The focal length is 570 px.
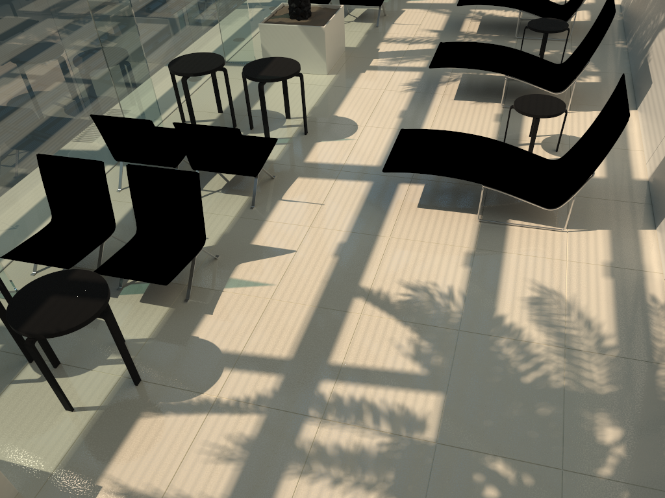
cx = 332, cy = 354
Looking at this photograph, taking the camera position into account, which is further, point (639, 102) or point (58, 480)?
point (639, 102)

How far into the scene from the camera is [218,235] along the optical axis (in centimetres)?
568

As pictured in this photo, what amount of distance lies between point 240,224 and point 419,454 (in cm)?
321

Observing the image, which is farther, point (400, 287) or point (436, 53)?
point (436, 53)

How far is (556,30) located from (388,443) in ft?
22.8

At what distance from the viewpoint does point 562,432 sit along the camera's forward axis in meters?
3.89

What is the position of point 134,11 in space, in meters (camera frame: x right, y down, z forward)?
(-2.30, -4.00, 6.60)

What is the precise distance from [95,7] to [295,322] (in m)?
4.14

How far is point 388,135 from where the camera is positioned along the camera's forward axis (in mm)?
6983

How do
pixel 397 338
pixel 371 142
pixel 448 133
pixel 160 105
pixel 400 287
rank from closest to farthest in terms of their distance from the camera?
pixel 397 338, pixel 400 287, pixel 448 133, pixel 371 142, pixel 160 105

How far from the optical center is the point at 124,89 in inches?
255

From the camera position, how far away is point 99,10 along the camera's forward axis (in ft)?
19.3

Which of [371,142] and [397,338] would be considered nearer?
[397,338]

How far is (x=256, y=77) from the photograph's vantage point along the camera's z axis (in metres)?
6.43

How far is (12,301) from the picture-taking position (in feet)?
12.8

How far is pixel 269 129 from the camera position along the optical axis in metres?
7.23

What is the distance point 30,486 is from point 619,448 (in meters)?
3.94

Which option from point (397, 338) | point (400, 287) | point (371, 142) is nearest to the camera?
point (397, 338)

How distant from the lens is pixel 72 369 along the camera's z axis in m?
4.49

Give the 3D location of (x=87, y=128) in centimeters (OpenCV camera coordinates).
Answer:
(-268, -247, 620)

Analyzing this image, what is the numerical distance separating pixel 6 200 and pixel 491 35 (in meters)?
7.77

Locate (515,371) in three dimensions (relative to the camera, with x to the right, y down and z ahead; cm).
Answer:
(139, 13, 428)

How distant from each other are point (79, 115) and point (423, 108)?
420 cm
